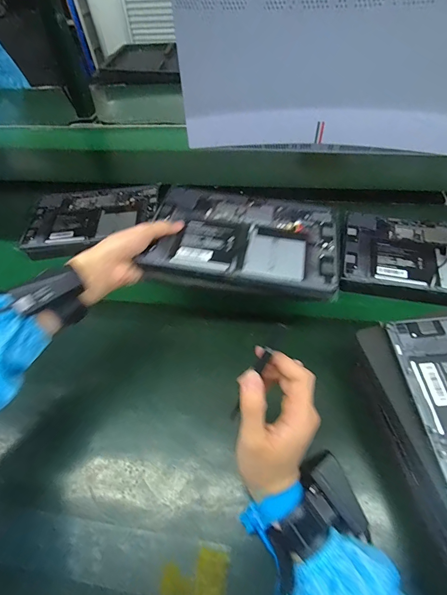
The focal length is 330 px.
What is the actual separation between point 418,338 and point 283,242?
198 mm

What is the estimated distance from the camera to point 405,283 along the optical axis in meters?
0.499

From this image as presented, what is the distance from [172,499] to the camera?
359mm

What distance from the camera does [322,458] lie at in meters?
0.321

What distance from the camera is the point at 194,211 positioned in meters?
0.486

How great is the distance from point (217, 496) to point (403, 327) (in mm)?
280

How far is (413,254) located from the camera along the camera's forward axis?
535mm

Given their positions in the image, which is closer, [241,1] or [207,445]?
[207,445]

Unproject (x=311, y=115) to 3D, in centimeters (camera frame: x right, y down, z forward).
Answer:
(15.1, -31.3, 56.2)

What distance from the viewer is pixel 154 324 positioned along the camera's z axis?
502 mm

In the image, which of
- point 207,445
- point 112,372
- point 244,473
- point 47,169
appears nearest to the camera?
point 244,473

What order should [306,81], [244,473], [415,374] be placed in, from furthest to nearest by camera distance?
[306,81] → [415,374] → [244,473]

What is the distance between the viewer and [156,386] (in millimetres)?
446

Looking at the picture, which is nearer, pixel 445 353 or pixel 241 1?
pixel 445 353

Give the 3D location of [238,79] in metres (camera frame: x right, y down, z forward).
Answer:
(0.025, -0.371, 0.556)

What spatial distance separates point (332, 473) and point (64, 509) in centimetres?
29.3

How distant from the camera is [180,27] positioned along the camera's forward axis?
525mm

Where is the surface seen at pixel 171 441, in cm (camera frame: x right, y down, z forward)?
(-6.4, 17.5, 39.8)

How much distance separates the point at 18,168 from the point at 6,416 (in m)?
1.380

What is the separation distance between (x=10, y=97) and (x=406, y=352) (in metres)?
1.795

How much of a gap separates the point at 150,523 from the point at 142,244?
31.7cm

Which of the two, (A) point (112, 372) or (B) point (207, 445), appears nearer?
(B) point (207, 445)

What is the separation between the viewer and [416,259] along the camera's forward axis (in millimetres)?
526
